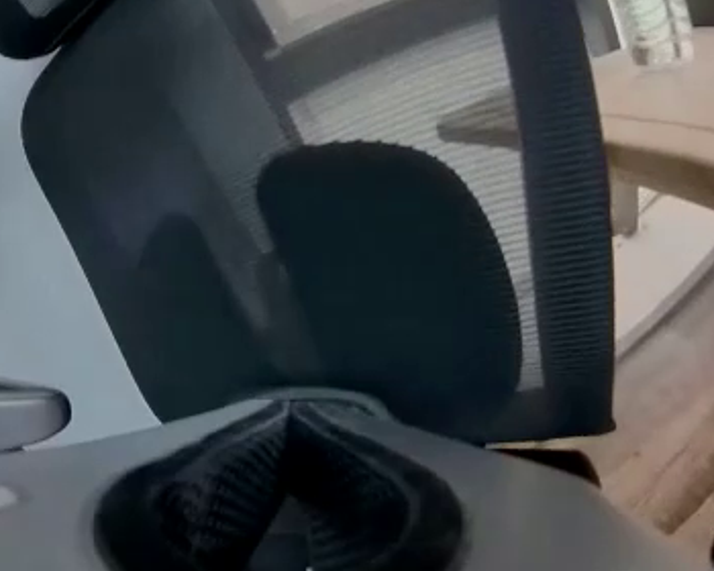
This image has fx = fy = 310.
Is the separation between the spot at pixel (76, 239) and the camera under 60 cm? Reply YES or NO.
YES

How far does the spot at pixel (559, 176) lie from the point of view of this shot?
14.5 cm

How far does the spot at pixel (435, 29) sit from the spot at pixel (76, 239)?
37.6 cm

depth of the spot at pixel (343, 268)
19.6 cm

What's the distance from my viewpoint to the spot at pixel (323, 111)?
16.1 cm

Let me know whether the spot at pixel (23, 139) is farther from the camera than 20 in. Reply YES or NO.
NO

